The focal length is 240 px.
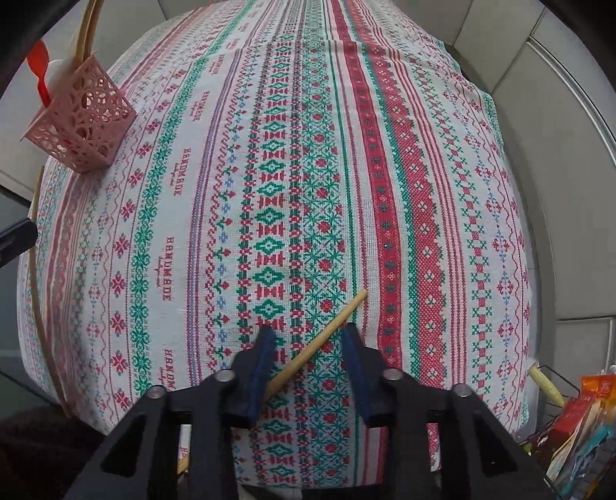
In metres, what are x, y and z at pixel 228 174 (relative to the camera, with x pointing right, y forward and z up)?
(-0.050, 0.132, 0.059)

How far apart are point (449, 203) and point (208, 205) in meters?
0.150

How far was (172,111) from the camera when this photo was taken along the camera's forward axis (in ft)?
0.472

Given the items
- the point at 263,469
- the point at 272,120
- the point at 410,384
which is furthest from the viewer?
the point at 272,120

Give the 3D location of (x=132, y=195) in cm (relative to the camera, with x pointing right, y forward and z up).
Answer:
(-13.0, 13.2, 5.5)

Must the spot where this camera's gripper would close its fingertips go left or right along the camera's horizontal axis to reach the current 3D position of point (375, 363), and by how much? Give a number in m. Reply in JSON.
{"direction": "right", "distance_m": 0.024}

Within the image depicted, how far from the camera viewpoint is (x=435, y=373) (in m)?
0.114

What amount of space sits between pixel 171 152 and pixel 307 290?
13.9cm

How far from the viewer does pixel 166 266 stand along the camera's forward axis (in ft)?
0.408

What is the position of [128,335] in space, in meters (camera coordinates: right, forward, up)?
(-0.117, 0.117, -0.042)

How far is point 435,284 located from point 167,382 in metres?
0.168

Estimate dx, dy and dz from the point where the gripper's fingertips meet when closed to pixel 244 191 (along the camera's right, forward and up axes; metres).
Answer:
(-0.039, 0.001, 0.083)

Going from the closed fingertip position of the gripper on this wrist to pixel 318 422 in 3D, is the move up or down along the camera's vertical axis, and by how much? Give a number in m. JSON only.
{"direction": "down", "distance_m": 0.047}

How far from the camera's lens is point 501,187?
0.130 metres

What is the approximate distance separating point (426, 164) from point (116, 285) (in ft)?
0.739

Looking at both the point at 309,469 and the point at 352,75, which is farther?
the point at 352,75

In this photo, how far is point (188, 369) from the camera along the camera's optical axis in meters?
0.115

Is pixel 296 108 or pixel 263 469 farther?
pixel 296 108

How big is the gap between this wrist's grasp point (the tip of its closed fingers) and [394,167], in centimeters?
11.4

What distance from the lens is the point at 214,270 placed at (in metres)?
0.124

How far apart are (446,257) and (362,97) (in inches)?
5.20

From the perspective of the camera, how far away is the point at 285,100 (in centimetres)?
14.2

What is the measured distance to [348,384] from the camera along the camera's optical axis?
0.376 ft

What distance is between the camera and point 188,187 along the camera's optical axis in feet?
0.433

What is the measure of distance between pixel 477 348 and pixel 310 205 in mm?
136

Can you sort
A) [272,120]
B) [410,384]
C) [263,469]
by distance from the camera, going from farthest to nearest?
[272,120]
[263,469]
[410,384]

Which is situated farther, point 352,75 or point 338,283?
point 352,75
